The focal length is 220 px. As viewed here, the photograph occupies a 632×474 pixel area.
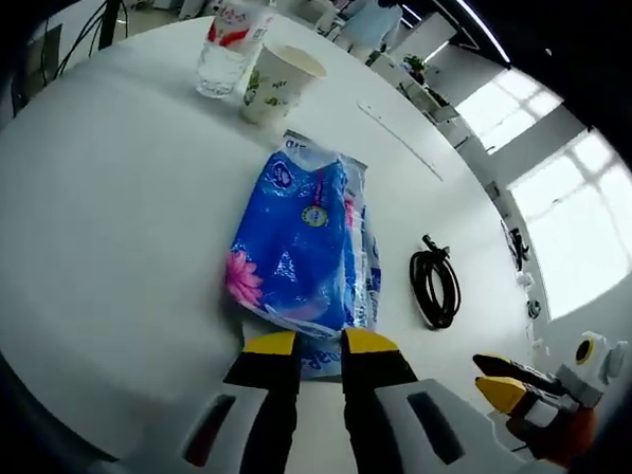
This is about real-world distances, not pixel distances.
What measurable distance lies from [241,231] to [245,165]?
75 mm

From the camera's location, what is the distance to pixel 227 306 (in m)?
0.129

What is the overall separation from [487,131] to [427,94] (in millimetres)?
1174

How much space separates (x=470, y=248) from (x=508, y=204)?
8.238 feet

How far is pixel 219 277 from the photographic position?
0.134 meters

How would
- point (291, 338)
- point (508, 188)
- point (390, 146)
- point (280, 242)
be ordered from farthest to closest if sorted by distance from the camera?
point (508, 188) > point (390, 146) > point (280, 242) > point (291, 338)

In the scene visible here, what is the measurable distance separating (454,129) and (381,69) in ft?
5.323

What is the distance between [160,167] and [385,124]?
44.8 centimetres

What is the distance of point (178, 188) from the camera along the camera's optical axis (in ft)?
0.458

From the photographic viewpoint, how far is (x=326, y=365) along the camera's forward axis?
0.122m

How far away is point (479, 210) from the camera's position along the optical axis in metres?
0.671

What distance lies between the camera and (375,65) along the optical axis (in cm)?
220.1

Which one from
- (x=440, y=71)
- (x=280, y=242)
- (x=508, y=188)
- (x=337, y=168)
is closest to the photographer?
(x=280, y=242)

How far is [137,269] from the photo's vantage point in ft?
0.342

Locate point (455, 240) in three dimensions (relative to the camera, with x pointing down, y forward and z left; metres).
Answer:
(0.009, 0.381, -0.276)

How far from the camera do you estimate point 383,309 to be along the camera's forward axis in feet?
0.657

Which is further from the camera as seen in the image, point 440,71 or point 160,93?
point 440,71

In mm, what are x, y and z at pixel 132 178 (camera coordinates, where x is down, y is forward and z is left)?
(-43, 120, 137)

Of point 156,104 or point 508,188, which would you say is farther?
point 508,188

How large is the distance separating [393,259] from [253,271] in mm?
167

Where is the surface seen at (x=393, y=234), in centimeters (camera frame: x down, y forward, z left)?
(-0.3, 25.9, -9.3)

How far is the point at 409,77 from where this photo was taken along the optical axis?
2332 mm

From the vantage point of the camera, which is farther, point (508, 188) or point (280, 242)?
point (508, 188)
